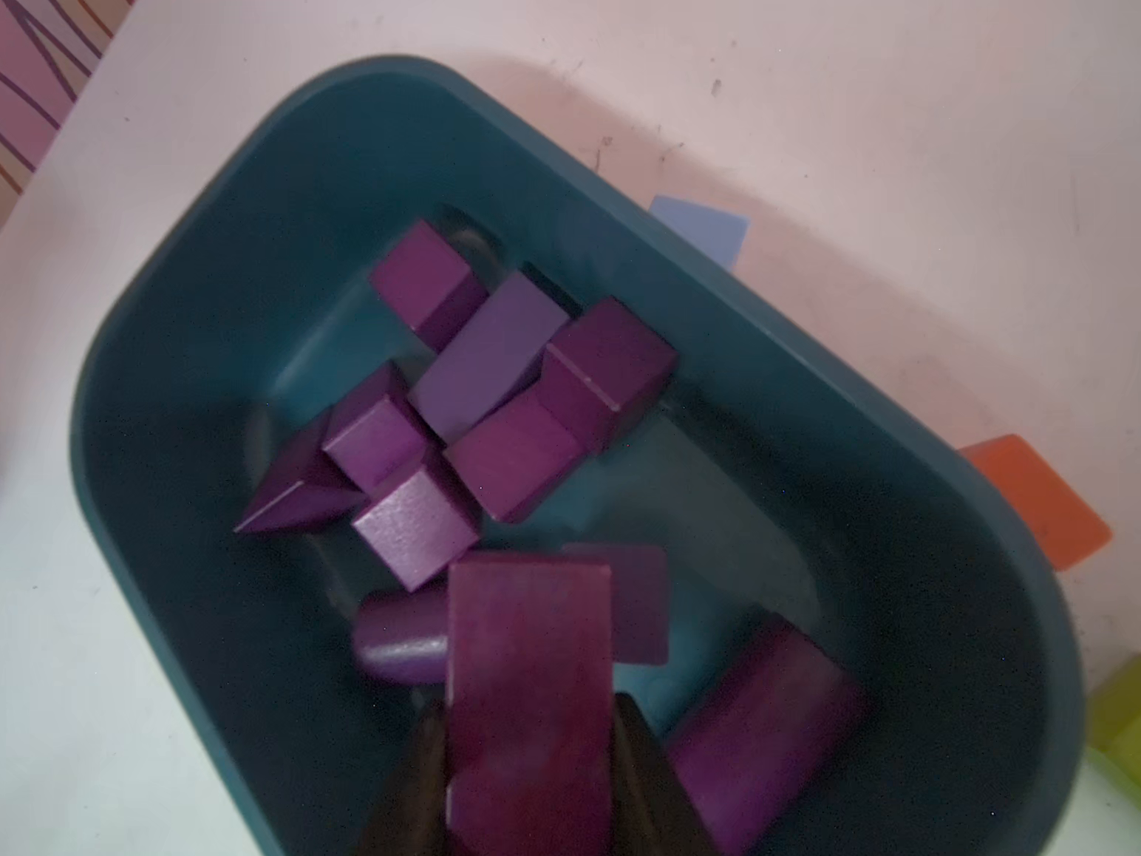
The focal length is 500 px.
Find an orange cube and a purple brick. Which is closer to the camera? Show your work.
Orange cube: at (1069, 531), depth: about 12.1 cm
Purple brick: at (488, 364), depth: about 17.9 cm
Compare the depths: 12.1 < 17.9
Answer: orange cube
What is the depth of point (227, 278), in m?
0.183
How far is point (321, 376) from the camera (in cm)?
21.6
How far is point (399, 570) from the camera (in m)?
0.161
